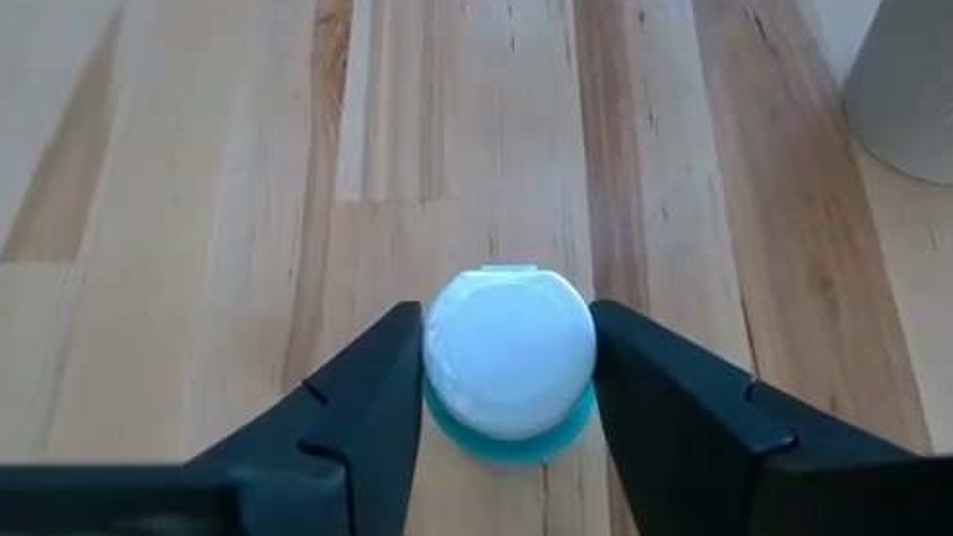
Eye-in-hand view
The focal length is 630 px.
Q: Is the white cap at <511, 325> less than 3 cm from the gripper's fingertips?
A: yes
